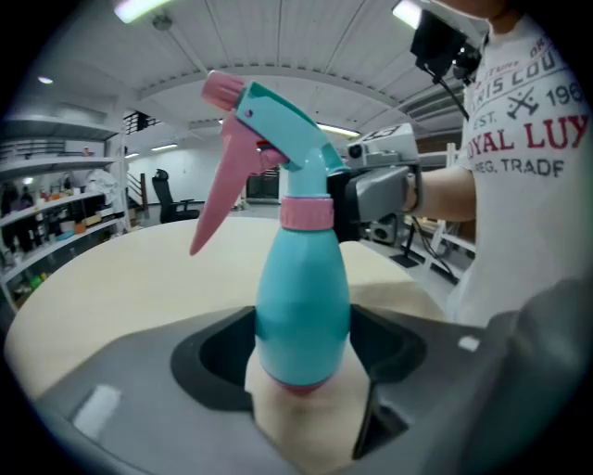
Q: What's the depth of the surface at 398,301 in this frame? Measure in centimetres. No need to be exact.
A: about 21 centimetres
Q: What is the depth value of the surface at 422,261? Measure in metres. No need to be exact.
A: about 2.06 metres
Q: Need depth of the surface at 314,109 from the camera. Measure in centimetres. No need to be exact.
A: about 257 centimetres
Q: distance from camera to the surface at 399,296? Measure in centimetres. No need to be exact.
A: about 22 centimetres
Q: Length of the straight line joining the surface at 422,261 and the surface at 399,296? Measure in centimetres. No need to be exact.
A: about 277 centimetres
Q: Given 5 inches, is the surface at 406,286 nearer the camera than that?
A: no
